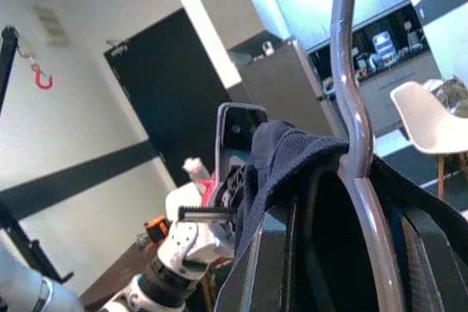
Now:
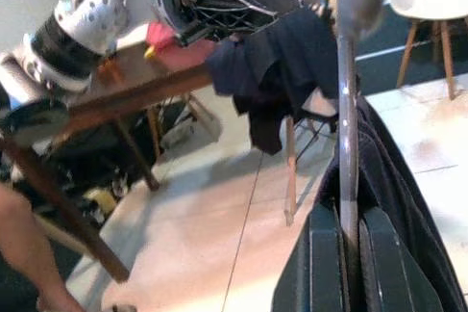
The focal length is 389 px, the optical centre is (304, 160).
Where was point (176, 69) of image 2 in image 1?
hidden
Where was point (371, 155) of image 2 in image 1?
moved
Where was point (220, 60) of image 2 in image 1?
hidden
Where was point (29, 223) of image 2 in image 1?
out of view
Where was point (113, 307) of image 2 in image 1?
out of view
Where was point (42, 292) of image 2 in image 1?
out of view
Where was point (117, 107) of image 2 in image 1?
hidden
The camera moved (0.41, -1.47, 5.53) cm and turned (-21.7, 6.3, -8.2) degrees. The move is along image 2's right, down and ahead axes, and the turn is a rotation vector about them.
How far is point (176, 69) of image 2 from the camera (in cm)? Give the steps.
Match in image 1: hidden, so can't triangulate
Depth by eye ≈ 109.1 cm
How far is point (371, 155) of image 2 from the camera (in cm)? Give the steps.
Match in image 1: it moved, so can't triangulate
Depth by eye ≈ 12.6 cm
